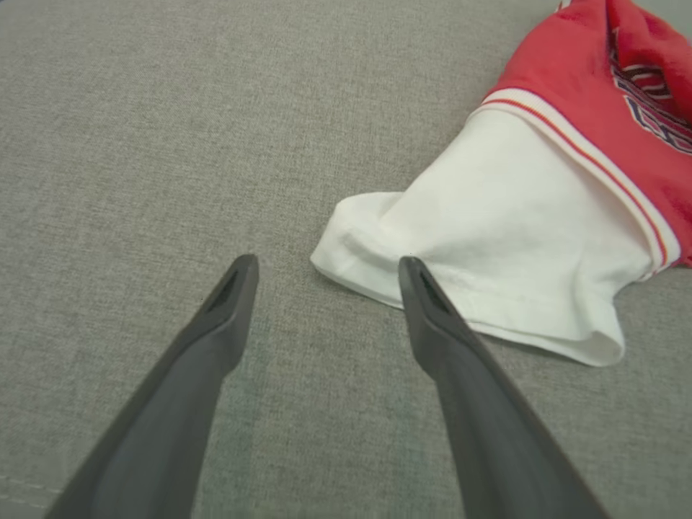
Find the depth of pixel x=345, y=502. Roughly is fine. about 11cm
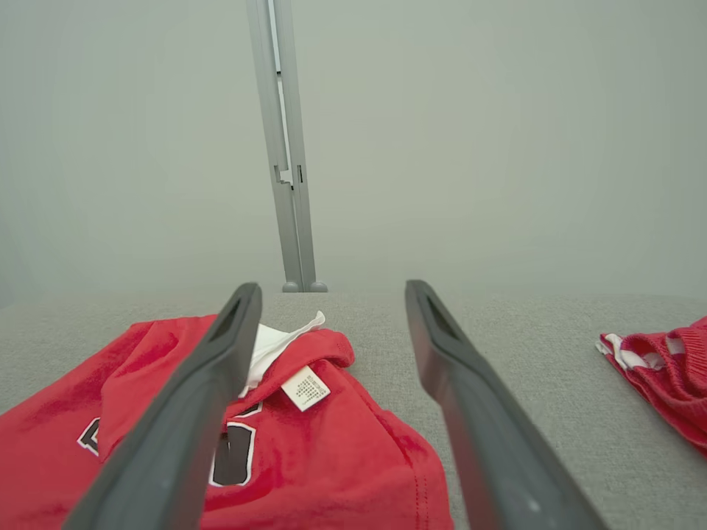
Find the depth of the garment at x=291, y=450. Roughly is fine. about 25cm
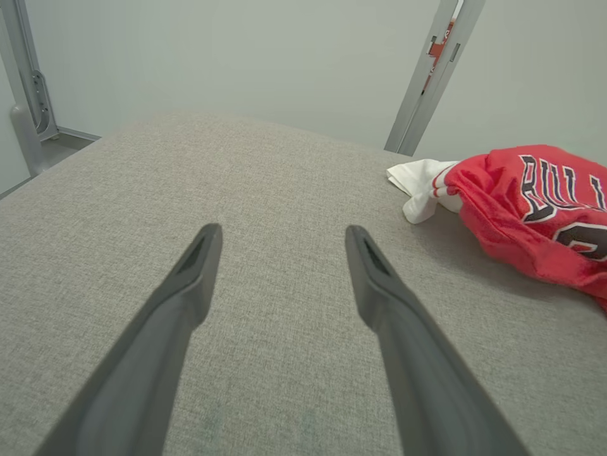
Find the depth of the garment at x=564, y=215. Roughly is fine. about 23cm
